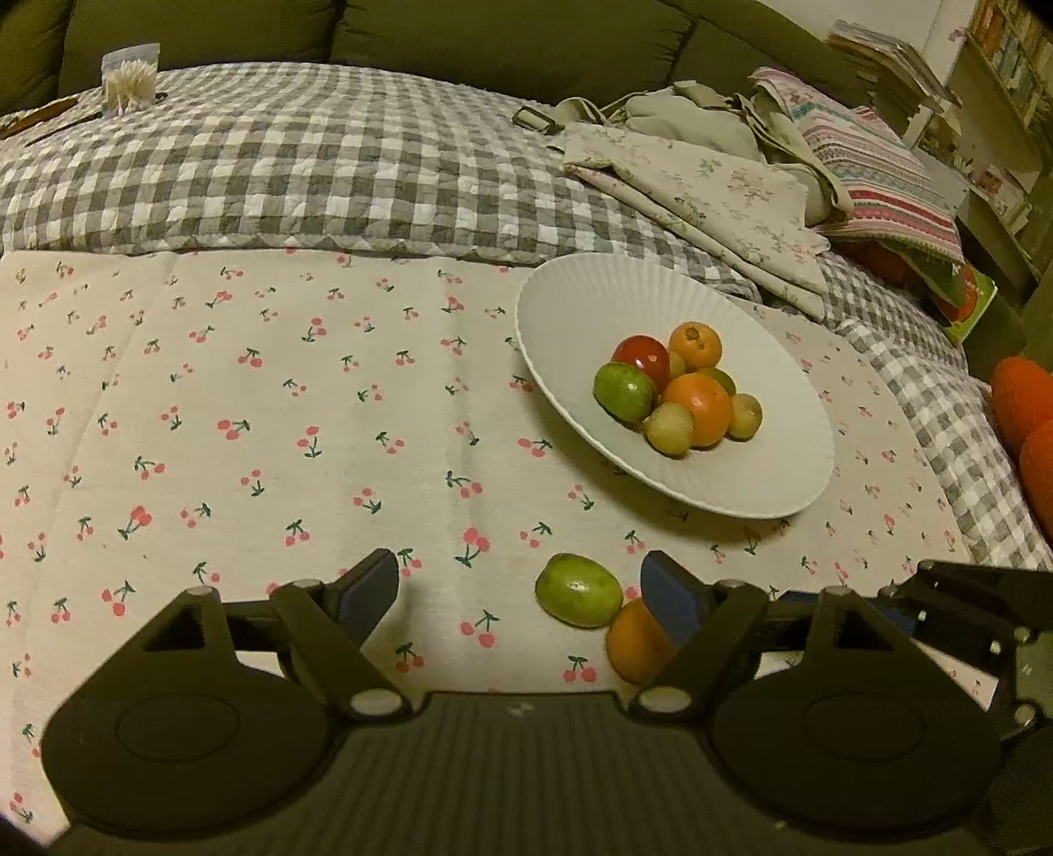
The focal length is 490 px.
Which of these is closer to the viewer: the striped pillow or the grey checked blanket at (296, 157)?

The grey checked blanket

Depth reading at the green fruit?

183 mm

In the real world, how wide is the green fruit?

35 mm

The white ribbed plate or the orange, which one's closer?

The orange

